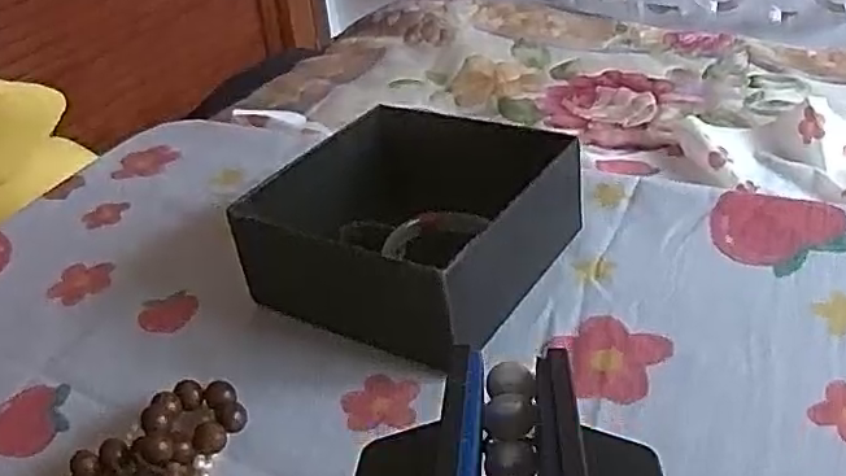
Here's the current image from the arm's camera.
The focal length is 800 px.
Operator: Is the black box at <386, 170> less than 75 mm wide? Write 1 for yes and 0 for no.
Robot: 0
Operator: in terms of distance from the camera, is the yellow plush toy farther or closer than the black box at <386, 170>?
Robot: farther
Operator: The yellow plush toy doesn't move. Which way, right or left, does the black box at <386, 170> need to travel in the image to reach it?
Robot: left
